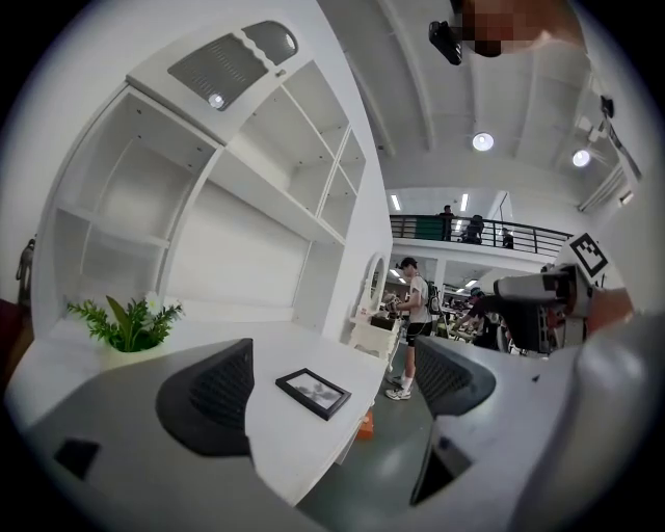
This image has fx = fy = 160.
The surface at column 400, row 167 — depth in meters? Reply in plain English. Somewhere near 4.46 m.
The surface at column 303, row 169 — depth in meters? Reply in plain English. Somewhere near 0.73 m.
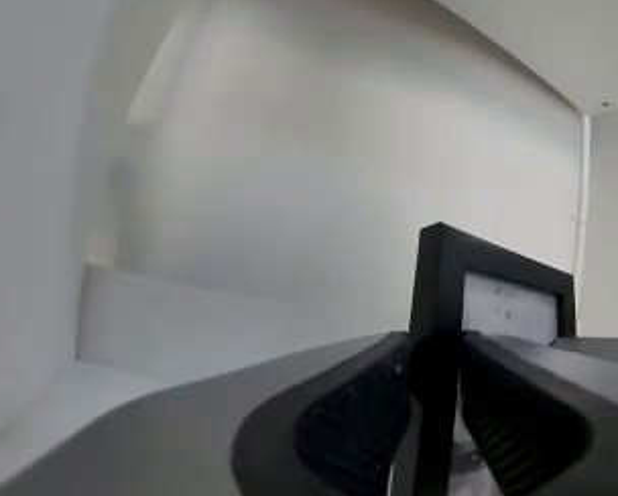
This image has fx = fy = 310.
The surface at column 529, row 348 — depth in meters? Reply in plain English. Somewhere near 0.08 m.
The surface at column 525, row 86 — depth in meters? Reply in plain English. Somewhere near 0.41 m.
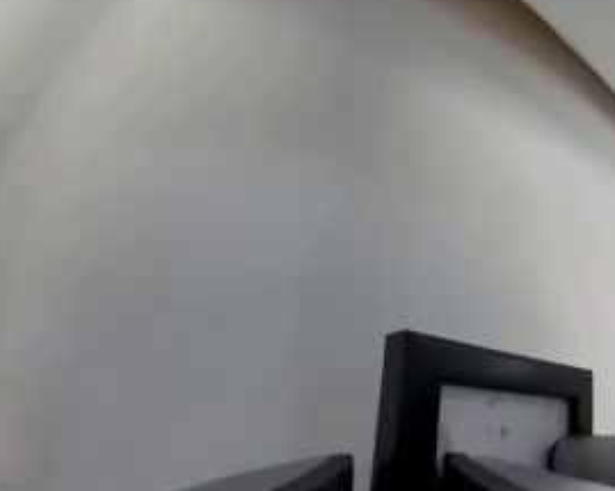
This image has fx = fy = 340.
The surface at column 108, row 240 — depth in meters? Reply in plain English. Somewhere near 0.16 m.
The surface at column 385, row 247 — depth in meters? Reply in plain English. Somewhere near 0.20 m.
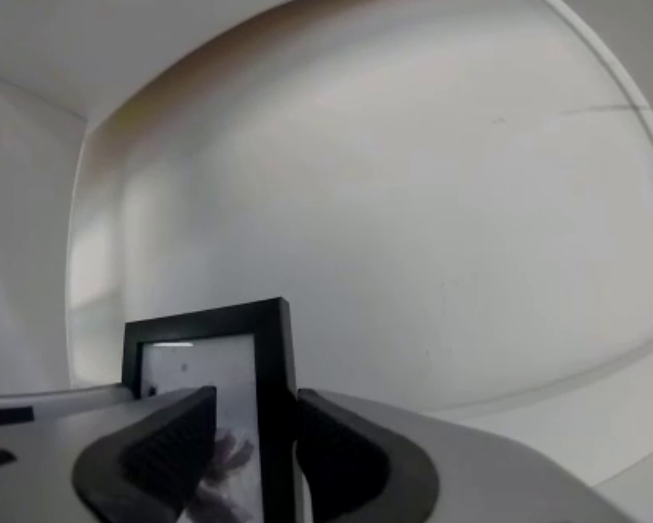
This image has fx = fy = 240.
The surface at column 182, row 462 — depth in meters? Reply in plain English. Somewhere near 0.06 m.
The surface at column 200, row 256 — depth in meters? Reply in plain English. Somewhere near 0.24 m.
